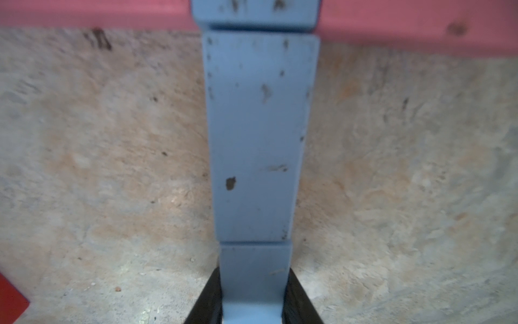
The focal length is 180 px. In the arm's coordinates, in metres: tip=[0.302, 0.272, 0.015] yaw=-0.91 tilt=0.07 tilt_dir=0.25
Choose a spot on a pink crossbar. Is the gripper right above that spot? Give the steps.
Pink crossbar: at (459, 27)
Where the gripper would land: (252, 275)
Gap right in the image ≈ 0.049 m
Gap up in the image ≈ 0.096 m
Image right, in the arm's axes = (cos(yaw), sin(yaw)) = (cos(-0.91), sin(-0.91)) = (0.614, -0.790)
Image up, in the arm's axes = (-sin(yaw), cos(yaw)) = (0.790, 0.614)
Move = gap right * image right + gap up * image up = 0.049 * (0.614, -0.790) + 0.096 * (0.790, 0.614) = (0.106, 0.020) m
Target = tip + move = (0.302, 0.272) + (0.106, 0.020) = (0.408, 0.292) m
Length of the move = sqrt(0.106^2 + 0.020^2) = 0.108 m
Lined up (within 0.02 m)? 0.108 >= 0.02, so no
